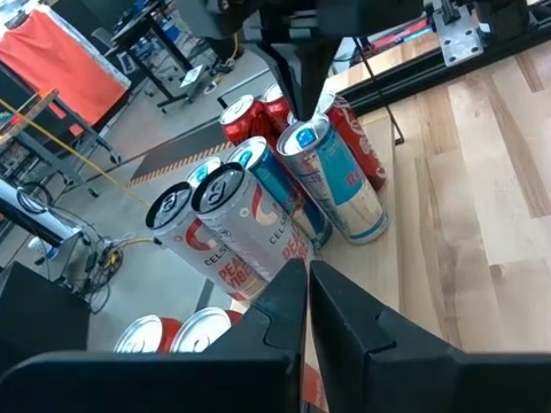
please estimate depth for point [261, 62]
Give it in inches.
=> 143.4 inches
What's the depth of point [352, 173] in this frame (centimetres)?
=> 33.9 centimetres
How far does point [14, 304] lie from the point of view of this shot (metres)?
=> 1.976 metres
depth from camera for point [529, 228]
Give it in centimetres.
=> 34.3 centimetres
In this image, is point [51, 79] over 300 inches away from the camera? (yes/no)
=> no
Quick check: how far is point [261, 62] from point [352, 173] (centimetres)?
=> 358.6 centimetres
